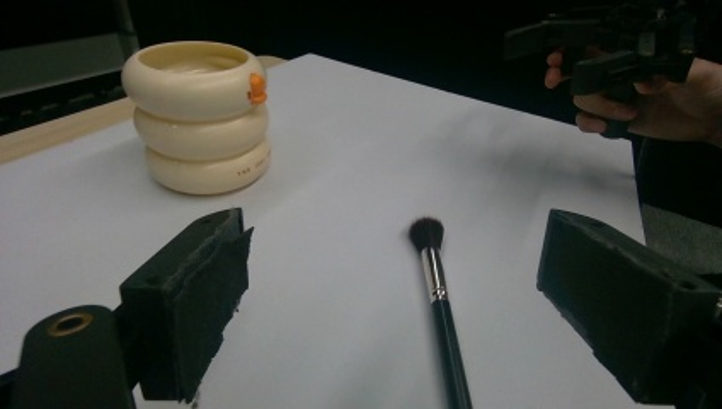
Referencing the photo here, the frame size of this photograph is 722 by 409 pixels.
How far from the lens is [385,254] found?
276 mm

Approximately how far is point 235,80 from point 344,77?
0.321m

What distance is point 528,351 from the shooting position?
0.738ft

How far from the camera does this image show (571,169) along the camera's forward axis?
16.17 inches

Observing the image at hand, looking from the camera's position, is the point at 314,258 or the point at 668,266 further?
the point at 314,258

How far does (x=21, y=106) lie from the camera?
5.501 ft

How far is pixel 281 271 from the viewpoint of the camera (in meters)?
0.253

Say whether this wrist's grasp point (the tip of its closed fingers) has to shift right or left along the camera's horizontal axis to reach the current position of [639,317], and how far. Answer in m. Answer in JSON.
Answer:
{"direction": "right", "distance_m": 0.044}

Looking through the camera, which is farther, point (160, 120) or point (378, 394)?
point (160, 120)

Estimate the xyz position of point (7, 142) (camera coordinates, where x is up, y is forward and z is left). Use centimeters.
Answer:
(6.4, 37.4, 36.0)

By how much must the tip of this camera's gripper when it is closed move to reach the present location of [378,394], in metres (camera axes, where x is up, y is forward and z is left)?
(-0.093, 0.082, 0.000)

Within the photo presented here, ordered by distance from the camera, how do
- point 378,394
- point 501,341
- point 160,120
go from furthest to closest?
point 160,120 → point 501,341 → point 378,394

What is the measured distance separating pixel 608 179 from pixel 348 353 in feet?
1.162

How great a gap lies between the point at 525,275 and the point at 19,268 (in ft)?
1.118

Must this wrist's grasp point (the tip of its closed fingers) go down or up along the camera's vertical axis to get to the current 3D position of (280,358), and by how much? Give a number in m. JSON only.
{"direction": "down", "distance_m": 0.078}

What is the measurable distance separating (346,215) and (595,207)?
0.245 metres

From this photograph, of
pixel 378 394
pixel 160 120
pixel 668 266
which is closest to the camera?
pixel 668 266

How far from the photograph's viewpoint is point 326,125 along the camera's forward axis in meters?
0.430

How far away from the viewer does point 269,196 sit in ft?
1.033

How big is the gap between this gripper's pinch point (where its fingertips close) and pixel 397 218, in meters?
0.199

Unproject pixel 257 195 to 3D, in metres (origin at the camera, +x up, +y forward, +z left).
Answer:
(0.008, 0.315, 0.088)

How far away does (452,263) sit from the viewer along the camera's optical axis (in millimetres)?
277

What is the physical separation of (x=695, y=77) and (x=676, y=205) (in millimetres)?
1482

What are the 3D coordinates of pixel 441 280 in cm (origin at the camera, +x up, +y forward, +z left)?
(-5.0, 24.7, -5.4)

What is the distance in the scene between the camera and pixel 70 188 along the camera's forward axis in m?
0.294

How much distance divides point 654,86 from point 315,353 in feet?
1.035
